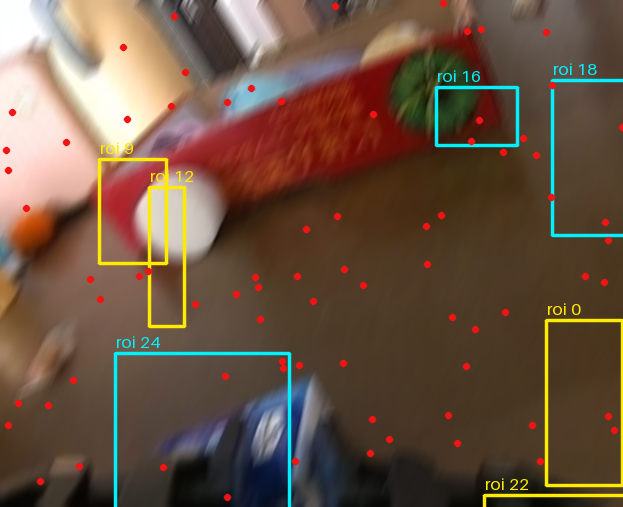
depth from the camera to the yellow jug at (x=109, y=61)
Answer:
57.7 cm
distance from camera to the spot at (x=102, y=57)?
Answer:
57.3 cm
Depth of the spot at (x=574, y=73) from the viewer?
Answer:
36.2 cm
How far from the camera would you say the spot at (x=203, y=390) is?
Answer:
26.5 cm
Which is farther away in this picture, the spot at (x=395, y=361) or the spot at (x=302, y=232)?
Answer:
the spot at (x=302, y=232)
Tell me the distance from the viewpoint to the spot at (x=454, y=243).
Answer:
26.7 cm
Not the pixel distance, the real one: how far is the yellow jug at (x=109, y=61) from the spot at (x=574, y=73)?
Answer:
48.5 cm
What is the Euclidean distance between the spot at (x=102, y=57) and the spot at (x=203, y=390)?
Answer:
46.6 cm
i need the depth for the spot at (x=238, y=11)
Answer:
484.7 cm
